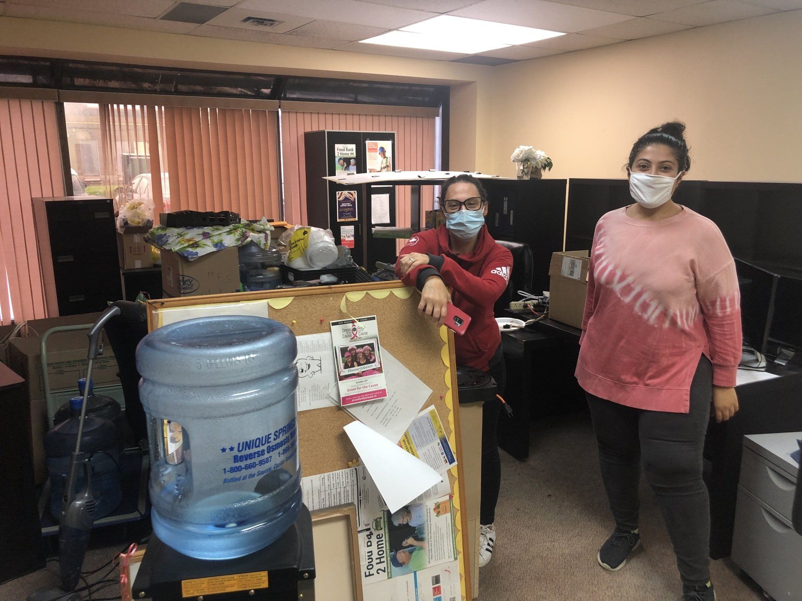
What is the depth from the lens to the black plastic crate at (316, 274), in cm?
278.1
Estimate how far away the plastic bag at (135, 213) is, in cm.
383.8
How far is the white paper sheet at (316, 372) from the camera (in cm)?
147.2
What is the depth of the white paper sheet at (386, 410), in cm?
153.7
